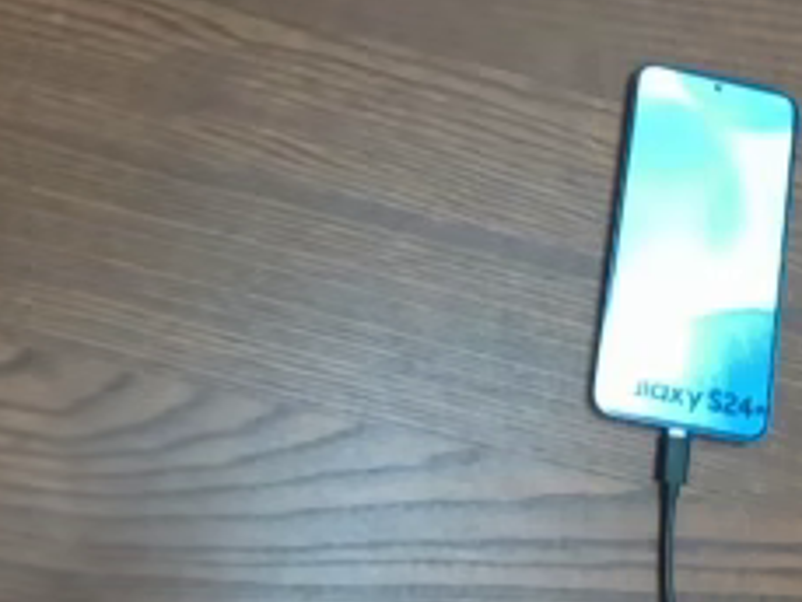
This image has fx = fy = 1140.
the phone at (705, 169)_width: 75 mm
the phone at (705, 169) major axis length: 155 mm
